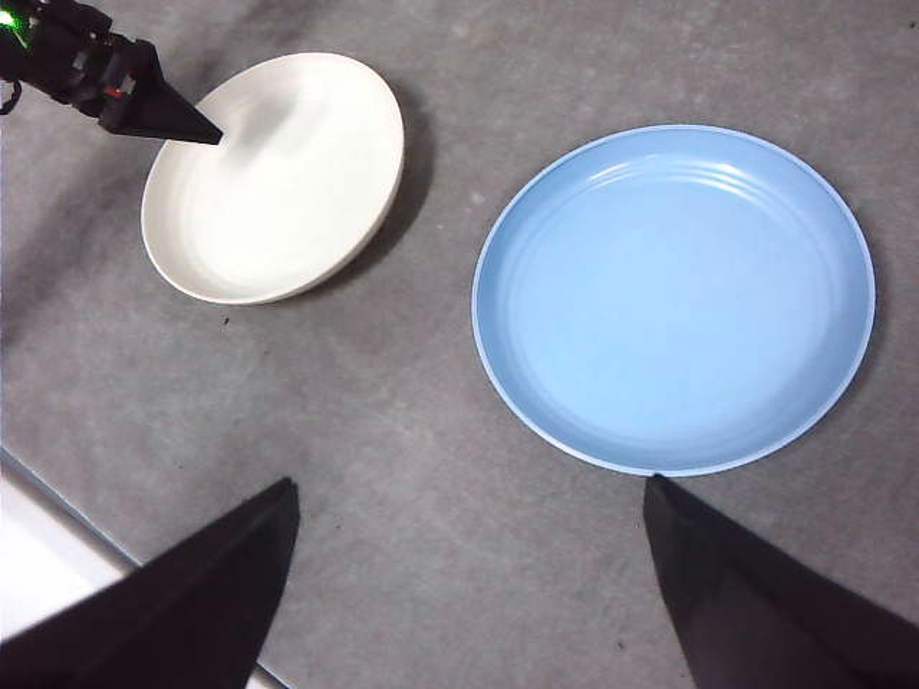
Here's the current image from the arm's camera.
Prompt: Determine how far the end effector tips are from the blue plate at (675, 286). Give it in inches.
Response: approx 10.5in

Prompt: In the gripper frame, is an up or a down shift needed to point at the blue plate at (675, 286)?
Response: Go down.

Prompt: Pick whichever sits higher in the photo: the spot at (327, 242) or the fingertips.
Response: The spot at (327, 242) is higher in the photo.

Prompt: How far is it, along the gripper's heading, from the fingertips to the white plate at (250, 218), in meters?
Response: Around 0.360m forward.

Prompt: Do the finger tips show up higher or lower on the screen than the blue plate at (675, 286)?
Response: In the frame, the finger tips appear lower than the blue plate at (675, 286).

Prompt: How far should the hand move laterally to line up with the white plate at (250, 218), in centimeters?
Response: Probably 15.7cm to the left.

